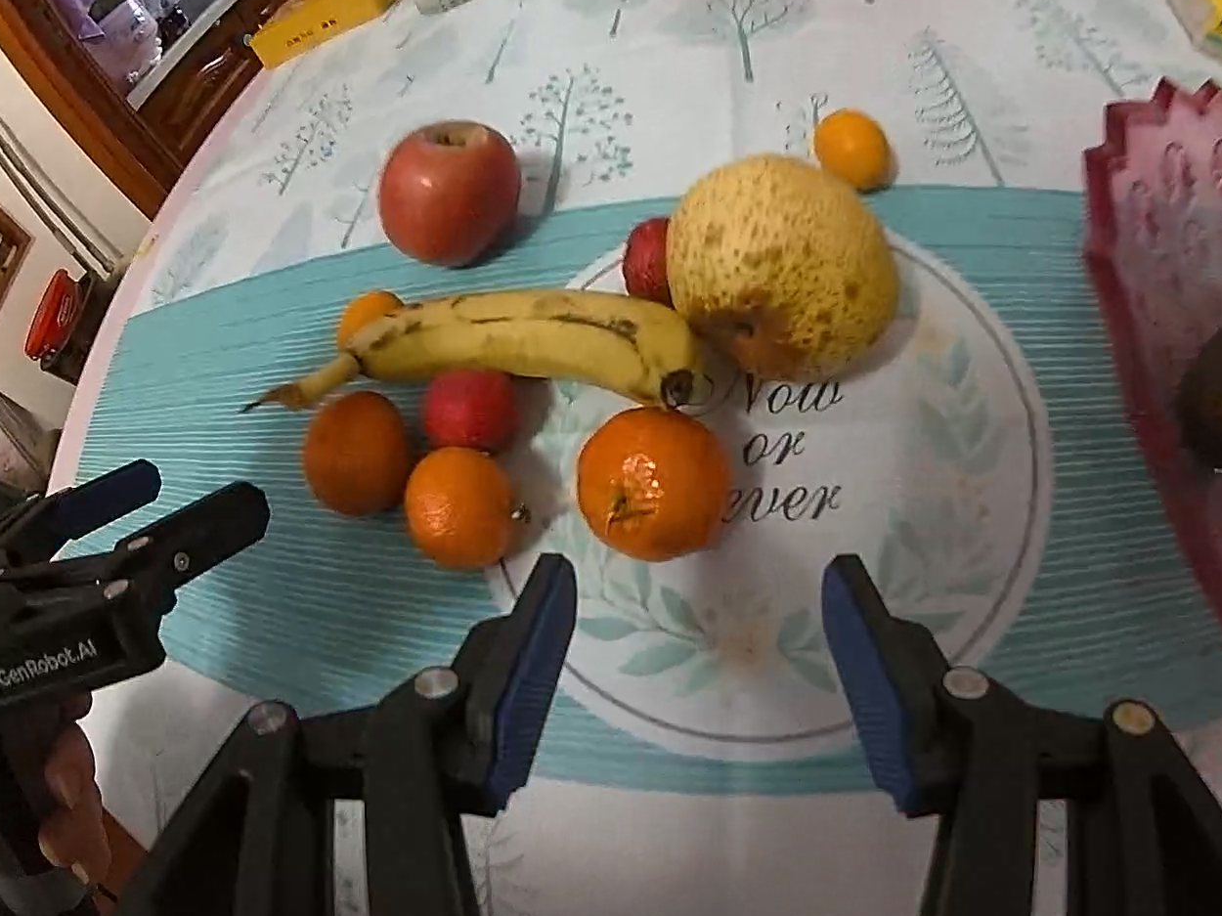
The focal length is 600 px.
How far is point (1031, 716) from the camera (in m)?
0.067
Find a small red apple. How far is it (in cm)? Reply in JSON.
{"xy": [449, 191], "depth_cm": 21.1}
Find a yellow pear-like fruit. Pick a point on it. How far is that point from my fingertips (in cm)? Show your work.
Where the fingertips would meet: pixel (703, 575), depth ≈ 12.9 cm
Yellow pear-like fruit: pixel (780, 261), depth ≈ 14.8 cm
Forward = object depth - fingertip depth = 14.8 - 12.9 = 1.9 cm
Right of the fingertips ≈ 2.0 cm
Down from the fingertips ≈ -7.5 cm
Total distance = sqrt(forward^2 + right^2 + down^2) = sqrt(1.9^2 + 2.0^2 + (-7.5)^2) = 8.0 cm
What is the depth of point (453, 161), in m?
0.211
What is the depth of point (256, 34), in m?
0.427
